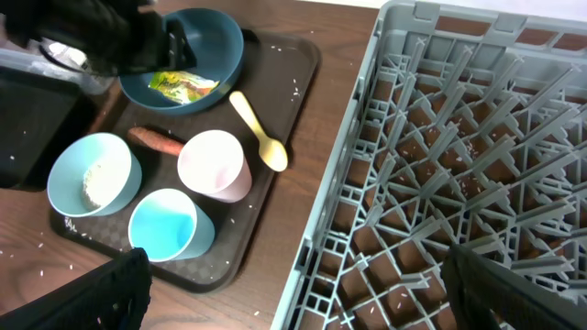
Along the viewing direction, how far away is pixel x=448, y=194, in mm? Maybe 361 millimetres.
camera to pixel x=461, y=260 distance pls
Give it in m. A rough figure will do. Approximately 0.08 metres.
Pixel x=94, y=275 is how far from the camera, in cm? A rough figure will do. I'd say 8 centimetres.
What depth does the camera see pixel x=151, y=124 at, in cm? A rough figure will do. Approximately 47 centimetres.
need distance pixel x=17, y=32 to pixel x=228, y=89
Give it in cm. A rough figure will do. I get 24 centimetres.
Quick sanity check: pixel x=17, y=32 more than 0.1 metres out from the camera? Yes
